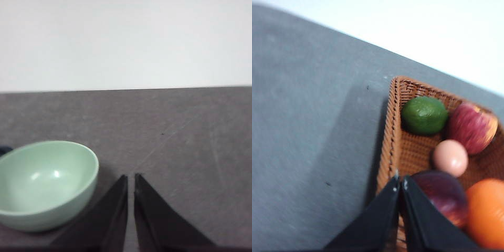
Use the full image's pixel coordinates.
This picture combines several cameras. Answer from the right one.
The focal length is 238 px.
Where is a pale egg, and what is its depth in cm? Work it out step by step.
Pixel: (451, 158)
Opposite edges: (434, 150), (468, 164)
Size in the image = √((468 - 434)² + (164 - 150)²) = 37 px
True size ≈ 4.5 cm
Depth = focal length · true size / size in the image = 238 · 4.5 / 37 = 28.9 cm
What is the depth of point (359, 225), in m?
0.080
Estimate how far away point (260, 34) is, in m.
0.462
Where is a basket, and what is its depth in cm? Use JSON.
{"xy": [410, 152], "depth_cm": 32.8}
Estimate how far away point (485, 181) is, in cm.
25.7
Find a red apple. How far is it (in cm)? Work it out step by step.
Pixel: (473, 128)
Opposite edges: (451, 113), (490, 142)
Size in the image = √((490 - 451)² + (142 - 113)²) = 49 px
True size ≈ 7.1 cm
Depth = focal length · true size / size in the image = 238 · 7.1 / 49 = 34.5 cm
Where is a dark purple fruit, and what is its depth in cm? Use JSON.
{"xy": [443, 195], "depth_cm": 20.0}
